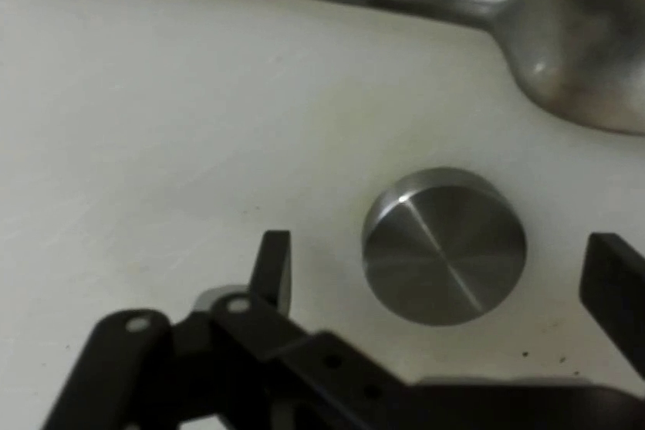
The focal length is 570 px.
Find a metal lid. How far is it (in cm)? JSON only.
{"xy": [443, 230], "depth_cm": 15.2}
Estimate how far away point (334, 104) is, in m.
0.153
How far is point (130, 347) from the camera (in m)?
0.101
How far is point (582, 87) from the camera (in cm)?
13.3
